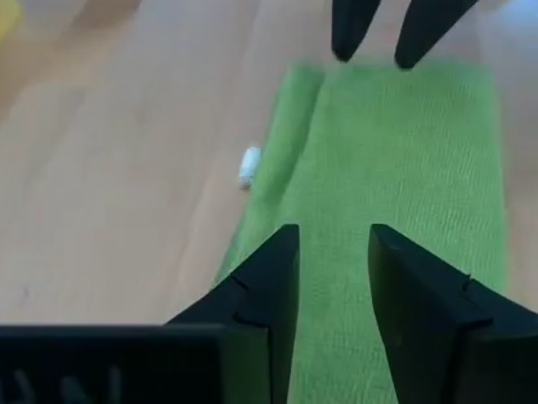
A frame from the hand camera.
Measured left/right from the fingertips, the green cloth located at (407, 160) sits 4.4 cm to the right.
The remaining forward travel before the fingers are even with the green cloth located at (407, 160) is 9.4 cm.
